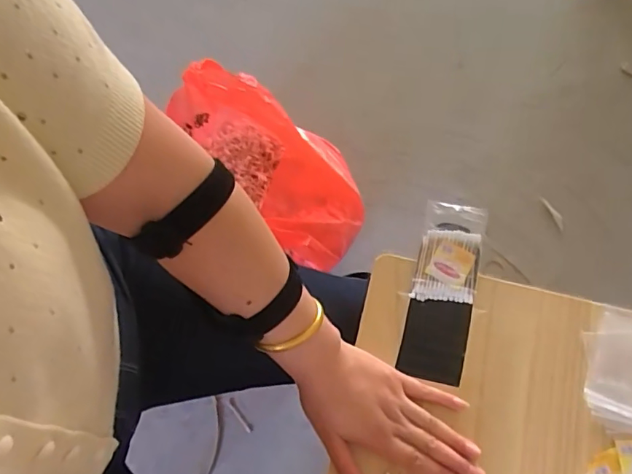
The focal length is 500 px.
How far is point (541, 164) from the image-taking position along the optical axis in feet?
3.56

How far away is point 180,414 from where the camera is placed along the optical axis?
916 mm

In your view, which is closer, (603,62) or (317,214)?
(317,214)

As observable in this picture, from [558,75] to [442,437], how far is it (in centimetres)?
98.6

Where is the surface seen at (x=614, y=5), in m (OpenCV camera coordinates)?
(0.726, -0.562, 1.219)

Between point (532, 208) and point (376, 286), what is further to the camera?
point (532, 208)

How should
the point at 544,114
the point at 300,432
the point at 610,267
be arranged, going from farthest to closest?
the point at 544,114 > the point at 610,267 > the point at 300,432

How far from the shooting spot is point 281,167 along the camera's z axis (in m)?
0.98

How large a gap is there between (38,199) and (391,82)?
3.520 feet

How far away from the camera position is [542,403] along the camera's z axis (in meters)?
0.47

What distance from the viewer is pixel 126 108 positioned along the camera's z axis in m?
0.26

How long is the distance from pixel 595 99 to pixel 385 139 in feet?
1.56

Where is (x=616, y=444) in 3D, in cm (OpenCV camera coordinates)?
(26.9, 18.6, 44.9)

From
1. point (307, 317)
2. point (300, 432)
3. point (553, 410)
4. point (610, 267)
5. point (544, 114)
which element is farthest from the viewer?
point (544, 114)

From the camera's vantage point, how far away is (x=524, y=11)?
3.789 feet

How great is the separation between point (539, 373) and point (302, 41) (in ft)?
3.50

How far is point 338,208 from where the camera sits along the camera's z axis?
96.1 centimetres

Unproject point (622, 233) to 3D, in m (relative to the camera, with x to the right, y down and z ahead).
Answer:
(0.634, -0.007, 1.036)

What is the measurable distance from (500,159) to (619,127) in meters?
0.27

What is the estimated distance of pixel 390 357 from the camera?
50.1cm

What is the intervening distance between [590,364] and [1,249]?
0.49 meters

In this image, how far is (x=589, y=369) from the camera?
1.553 ft

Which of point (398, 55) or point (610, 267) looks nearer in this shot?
point (610, 267)
